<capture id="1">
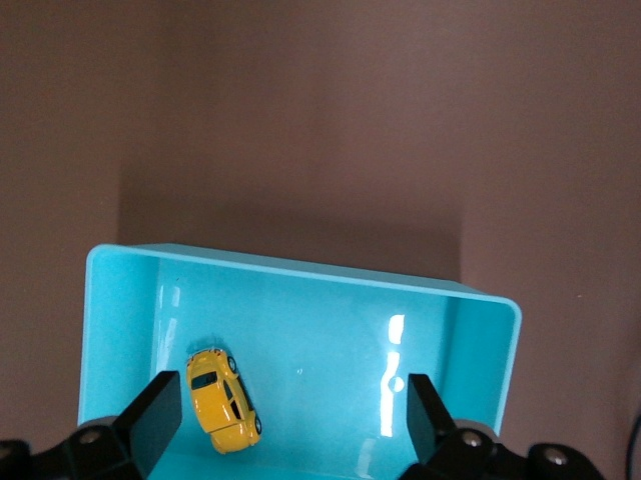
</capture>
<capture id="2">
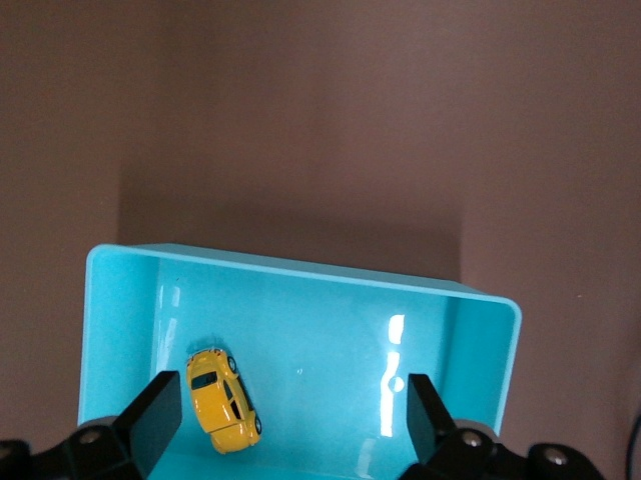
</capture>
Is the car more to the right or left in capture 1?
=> Left
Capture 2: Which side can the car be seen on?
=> Left
